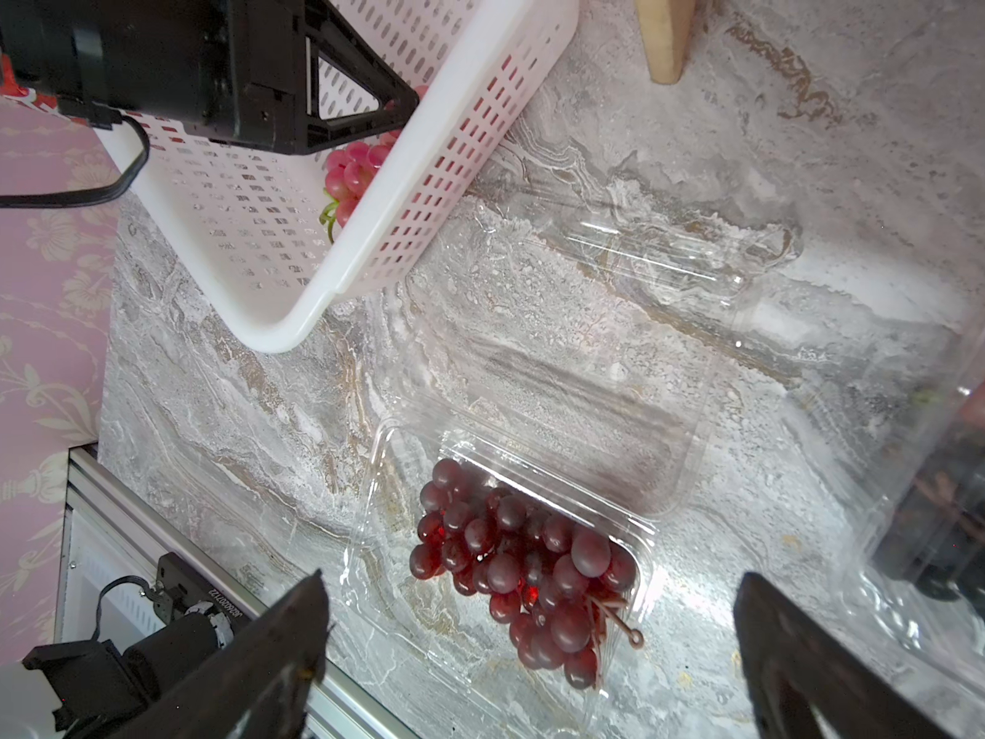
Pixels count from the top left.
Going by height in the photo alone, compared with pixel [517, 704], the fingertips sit higher.
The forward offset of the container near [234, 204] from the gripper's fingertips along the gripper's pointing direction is 20.9 centimetres.
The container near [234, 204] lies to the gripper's left.
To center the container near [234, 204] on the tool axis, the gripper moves 18.3 centimetres left and 5.5 centimetres up.
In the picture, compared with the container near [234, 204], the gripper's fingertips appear lower.
